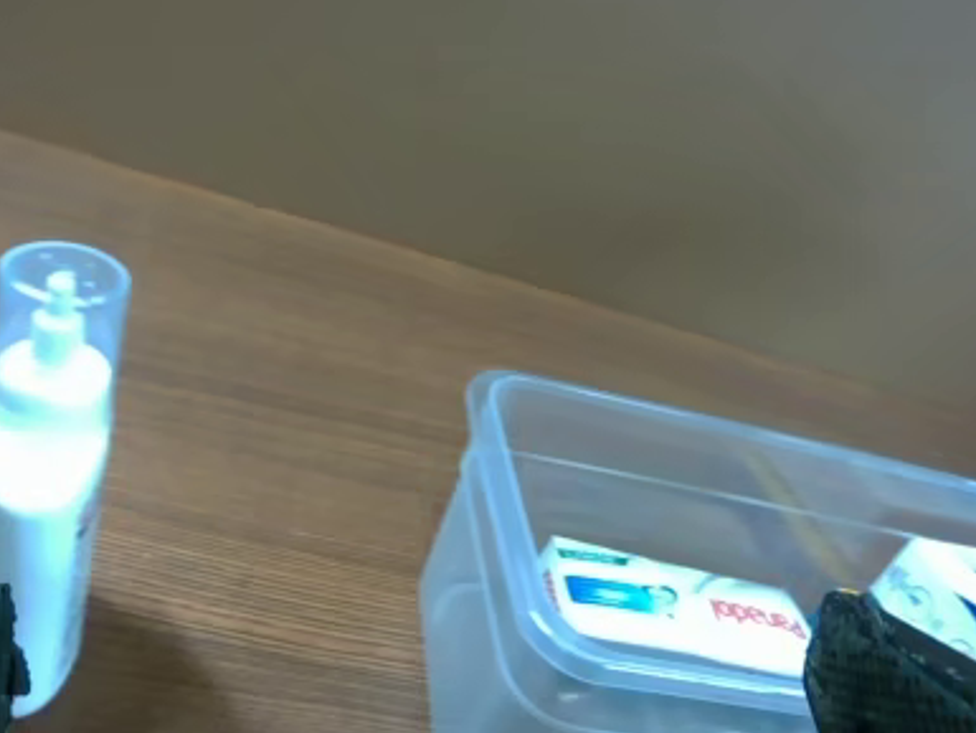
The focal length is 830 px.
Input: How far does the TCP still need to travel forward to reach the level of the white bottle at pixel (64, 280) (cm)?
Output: 10.7 centimeters
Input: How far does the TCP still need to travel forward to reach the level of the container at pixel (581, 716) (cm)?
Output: 7.6 centimeters
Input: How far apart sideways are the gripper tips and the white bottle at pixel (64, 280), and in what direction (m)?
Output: left by 0.081 meters
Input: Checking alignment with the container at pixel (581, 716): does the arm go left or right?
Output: right
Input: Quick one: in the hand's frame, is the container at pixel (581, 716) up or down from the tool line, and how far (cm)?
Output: down by 10.7 centimeters
